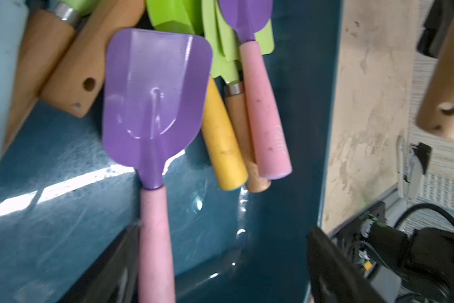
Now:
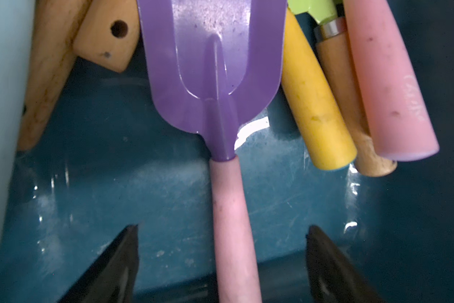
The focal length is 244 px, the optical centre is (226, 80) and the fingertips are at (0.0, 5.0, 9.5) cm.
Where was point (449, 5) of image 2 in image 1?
[299, 81]
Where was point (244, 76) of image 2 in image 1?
[173, 121]
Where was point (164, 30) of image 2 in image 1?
[121, 86]
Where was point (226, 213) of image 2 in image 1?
[153, 233]
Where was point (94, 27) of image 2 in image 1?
[68, 82]
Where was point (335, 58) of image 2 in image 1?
[237, 109]
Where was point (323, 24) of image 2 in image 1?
[230, 85]
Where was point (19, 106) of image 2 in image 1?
[0, 150]
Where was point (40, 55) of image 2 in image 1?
[11, 103]
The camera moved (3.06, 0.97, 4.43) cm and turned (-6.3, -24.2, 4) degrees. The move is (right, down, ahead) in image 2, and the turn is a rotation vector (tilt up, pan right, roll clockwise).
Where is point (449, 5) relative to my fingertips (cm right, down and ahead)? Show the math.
In image 1: (299, 81)
Lens distortion: small, but non-square pixels can throw off triangulation
Depth ≈ 13.8 cm
Right of the camera ≈ 12.7 cm
Down from the camera ≈ -4.0 cm
Offset = (right, down, depth) − fingertips = (12.7, -4.0, 13.8) − (0.0, 5.0, 9.5) = (12.7, -9.0, 4.3) cm
If I closed now, would that point be between the fingertips? no
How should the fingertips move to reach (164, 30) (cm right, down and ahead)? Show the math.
In image 1: (121, 86)
Lens distortion: small
Corrected for the turn = (121, 86) rotated by (6.3, 24.2, -4) degrees = (230, 63)
Shift in x = 230 − 164 = 66 px
Pixels from centre = 230 − 226 = 4 px
Depth = (focal length × move right − pixels from centre × move ahead) / shift = (244 × 3.06 − 4 × 4.43) / 66 = (746.64 − 17.72) / 66 = 728.92 / 66 = 11.0 cm
Right of the camera ≈ -2.8 cm
Down from the camera ≈ -2.1 cm
Offset = (right, down, depth) − fingertips = (-2.8, -2.1, 11.0) − (0.0, 5.0, 9.5) = (-2.8, -7.1, 1.5) cm
If I closed now, would that point be between the fingertips? no
